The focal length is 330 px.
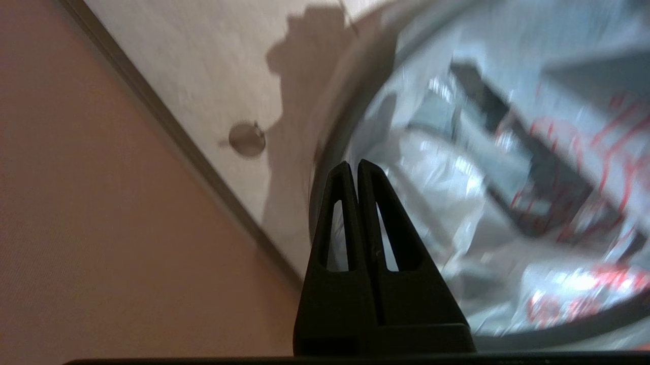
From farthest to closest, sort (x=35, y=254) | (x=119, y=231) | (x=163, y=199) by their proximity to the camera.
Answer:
1. (x=163, y=199)
2. (x=119, y=231)
3. (x=35, y=254)

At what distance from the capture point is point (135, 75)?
49.0 centimetres

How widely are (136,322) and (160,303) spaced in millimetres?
35

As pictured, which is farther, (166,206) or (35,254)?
(166,206)

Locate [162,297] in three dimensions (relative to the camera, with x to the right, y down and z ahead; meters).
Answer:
(-0.190, 0.129, 0.385)

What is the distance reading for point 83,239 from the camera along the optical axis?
0.34m

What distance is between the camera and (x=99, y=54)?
1.481 ft

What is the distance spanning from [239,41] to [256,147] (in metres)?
0.16

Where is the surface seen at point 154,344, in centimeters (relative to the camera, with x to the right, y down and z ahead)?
(-18.4, 16.9, 35.4)

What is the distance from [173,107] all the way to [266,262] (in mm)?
300

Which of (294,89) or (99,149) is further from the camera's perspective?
(294,89)

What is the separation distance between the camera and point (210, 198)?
20.81 inches

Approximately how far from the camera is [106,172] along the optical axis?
391 mm

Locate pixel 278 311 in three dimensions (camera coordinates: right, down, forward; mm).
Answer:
(-79, 207, 552)

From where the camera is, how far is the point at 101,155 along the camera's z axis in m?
0.40

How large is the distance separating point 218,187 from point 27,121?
260mm

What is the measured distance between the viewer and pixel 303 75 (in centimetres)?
46.1

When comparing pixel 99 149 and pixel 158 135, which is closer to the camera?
pixel 99 149

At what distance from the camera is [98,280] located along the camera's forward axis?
1.092ft

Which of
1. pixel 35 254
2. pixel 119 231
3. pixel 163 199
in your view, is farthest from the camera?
pixel 163 199

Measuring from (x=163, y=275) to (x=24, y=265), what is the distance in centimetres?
13.7

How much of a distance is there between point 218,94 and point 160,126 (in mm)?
100

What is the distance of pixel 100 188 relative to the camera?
37.5 centimetres
